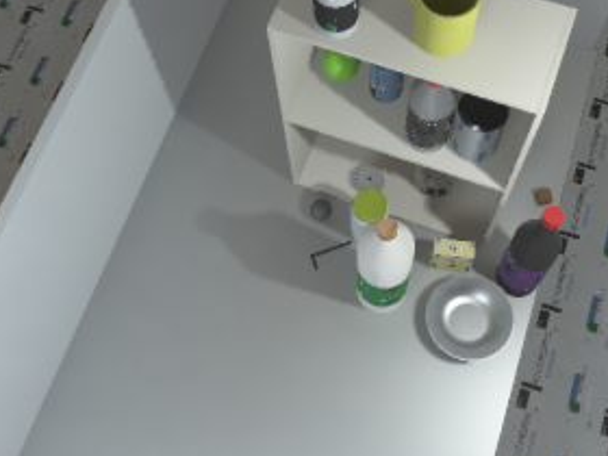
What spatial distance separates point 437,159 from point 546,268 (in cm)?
24.8

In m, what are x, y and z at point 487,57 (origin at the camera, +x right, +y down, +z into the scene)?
(0.235, -0.217, 1.065)

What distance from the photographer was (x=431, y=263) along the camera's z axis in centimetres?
147.8

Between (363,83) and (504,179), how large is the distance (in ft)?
0.892

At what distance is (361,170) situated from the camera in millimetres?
1548

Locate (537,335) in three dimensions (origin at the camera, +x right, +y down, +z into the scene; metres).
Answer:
(0.635, 0.291, 2.284)

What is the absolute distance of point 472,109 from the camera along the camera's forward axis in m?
1.198

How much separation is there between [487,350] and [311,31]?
64.6 centimetres

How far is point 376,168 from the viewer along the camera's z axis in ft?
5.152

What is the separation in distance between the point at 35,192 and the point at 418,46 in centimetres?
57.3

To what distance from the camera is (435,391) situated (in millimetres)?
1429

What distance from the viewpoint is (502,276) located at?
1440 millimetres

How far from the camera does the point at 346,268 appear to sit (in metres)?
1.515

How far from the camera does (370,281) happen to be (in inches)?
52.21

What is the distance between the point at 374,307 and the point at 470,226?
9.24 inches

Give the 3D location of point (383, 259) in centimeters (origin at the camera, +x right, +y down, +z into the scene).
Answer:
(11.8, 4.6, 124.6)

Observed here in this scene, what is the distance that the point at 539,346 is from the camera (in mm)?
2273
